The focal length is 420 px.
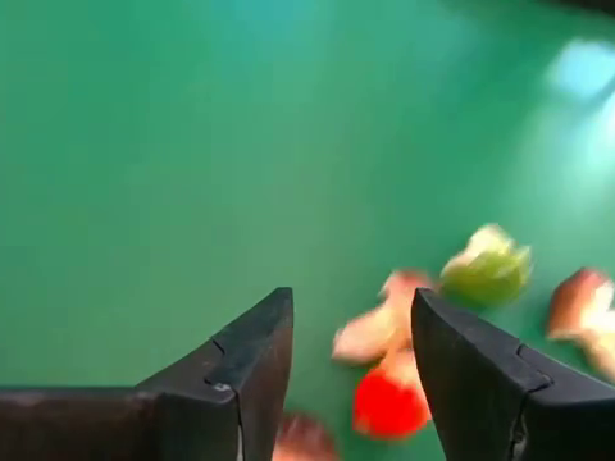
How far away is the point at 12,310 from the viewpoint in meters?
0.141

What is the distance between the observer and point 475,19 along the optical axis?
0.255 m

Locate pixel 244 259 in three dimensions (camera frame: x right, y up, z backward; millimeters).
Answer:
(-24, -11, -158)

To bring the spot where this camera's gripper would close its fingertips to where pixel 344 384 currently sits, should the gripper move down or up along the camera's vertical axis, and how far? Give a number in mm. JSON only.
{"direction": "down", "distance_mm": 31}

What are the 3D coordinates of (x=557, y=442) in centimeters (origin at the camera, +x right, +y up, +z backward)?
(3.3, -2.8, -5.3)

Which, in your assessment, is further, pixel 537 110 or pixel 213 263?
pixel 537 110

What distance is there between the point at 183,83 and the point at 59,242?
0.314ft

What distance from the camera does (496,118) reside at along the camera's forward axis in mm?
210

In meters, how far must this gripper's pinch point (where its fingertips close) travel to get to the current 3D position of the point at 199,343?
0.061

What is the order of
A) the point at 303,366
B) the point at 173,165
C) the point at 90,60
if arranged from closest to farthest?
the point at 303,366 → the point at 173,165 → the point at 90,60

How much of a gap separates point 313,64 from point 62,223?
5.59 inches

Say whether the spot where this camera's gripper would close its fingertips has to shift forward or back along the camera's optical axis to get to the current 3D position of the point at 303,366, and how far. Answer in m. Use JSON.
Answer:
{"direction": "forward", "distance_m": 0.030}

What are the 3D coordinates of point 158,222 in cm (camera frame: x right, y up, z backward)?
(-5.8, 0.3, -16.3)

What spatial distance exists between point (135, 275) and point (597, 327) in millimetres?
165

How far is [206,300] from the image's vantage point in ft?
0.486

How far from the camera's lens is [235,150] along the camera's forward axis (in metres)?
0.185

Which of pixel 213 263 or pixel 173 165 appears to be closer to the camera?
pixel 213 263

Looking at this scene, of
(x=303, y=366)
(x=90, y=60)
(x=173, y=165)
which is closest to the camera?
(x=303, y=366)

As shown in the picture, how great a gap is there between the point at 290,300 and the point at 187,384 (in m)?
0.041

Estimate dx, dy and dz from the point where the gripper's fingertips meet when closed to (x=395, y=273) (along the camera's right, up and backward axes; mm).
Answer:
(21, 4, -50)

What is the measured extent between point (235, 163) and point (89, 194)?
60mm

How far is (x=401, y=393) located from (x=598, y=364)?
3.12 inches

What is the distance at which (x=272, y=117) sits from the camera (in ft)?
0.646

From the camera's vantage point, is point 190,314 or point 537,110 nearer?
point 190,314

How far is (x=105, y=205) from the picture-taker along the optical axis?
0.165 meters

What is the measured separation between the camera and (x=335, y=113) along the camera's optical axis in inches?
7.95

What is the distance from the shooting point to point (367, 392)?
125mm
